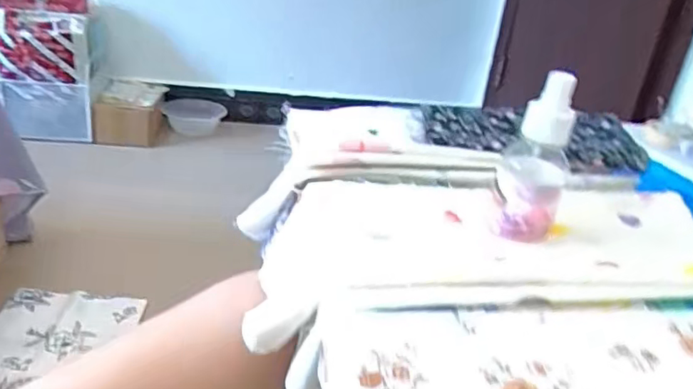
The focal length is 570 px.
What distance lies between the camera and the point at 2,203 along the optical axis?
43.20 inches

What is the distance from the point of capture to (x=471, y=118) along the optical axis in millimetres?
539

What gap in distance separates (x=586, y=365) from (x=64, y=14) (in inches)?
68.38

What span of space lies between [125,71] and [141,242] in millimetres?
734

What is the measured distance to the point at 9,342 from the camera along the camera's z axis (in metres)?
1.007

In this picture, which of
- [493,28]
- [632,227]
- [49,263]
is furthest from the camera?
[493,28]

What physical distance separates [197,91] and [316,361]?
5.937 feet

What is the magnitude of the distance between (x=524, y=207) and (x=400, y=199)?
0.288 feet

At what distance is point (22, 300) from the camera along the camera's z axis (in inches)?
41.92

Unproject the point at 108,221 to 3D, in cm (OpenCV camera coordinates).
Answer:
(-61.4, 6.9, 147.3)

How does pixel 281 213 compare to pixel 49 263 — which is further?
pixel 49 263

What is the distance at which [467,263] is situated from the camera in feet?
1.214

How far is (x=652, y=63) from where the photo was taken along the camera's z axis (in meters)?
1.205

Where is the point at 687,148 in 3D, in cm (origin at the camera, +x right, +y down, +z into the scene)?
(46.6, -6.3, 77.8)

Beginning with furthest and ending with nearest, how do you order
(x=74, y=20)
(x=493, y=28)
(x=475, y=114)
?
1. (x=493, y=28)
2. (x=74, y=20)
3. (x=475, y=114)

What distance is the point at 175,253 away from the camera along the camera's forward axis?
4.900ft

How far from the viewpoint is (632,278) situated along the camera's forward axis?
37.6 centimetres

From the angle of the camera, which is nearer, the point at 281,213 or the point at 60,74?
the point at 281,213

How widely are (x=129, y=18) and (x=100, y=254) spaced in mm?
745

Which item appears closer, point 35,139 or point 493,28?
point 35,139

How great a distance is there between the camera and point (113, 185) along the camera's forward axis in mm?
1816

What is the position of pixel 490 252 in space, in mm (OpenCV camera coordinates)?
(97, 39, 385)

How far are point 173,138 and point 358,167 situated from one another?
1.644 m
